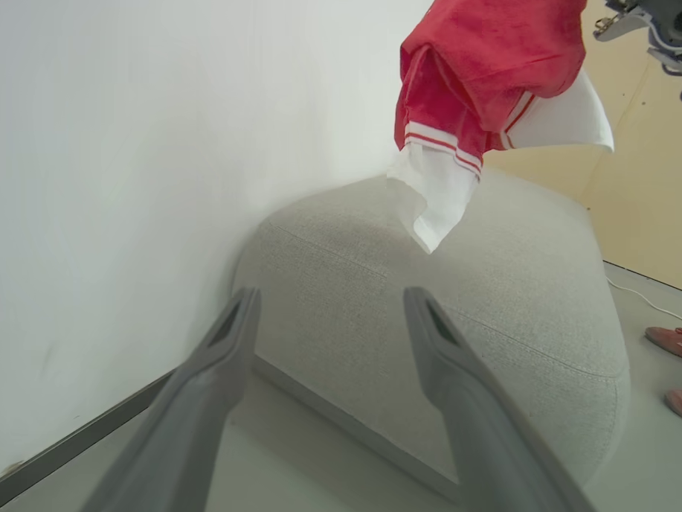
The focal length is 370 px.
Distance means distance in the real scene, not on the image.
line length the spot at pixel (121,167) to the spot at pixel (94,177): 0.031 m
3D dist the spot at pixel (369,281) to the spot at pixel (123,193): 0.314 m
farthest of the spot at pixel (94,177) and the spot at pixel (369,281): The spot at pixel (369,281)
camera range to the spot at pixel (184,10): 0.378 m
